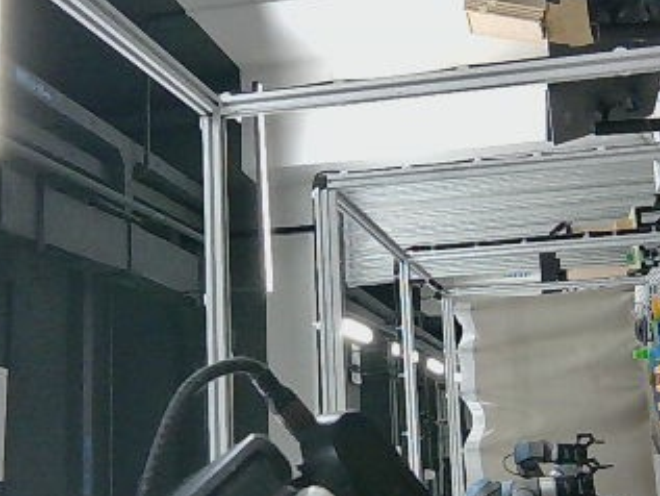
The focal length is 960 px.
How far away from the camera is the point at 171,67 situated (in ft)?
4.575

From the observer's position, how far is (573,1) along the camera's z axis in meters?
2.235

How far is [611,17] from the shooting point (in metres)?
2.292

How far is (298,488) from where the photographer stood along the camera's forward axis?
8.94 inches

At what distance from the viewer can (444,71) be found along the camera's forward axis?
1.521 metres

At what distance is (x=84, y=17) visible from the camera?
46.15 inches

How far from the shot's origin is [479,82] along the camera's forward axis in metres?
1.502

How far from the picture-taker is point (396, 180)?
217.5 cm
